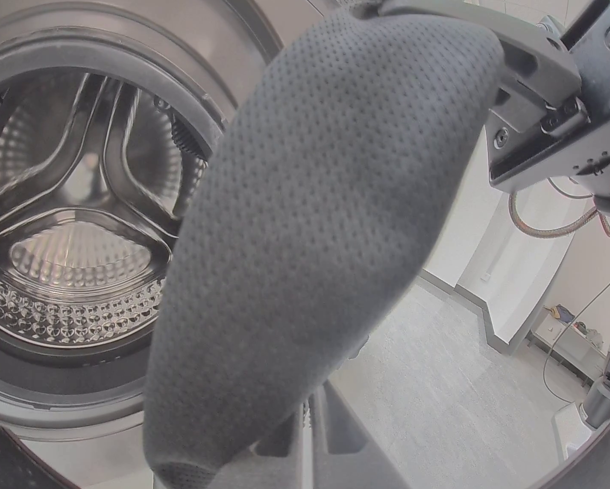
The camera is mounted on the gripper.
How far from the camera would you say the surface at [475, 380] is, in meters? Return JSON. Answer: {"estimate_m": 0.855}
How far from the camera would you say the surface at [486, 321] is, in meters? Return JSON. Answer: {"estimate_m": 1.562}
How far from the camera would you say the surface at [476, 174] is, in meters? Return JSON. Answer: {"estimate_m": 1.674}
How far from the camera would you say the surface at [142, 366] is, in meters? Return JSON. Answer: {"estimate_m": 0.195}
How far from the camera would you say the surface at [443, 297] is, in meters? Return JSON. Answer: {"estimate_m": 1.869}
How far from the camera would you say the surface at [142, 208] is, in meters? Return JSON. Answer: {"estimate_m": 0.369}
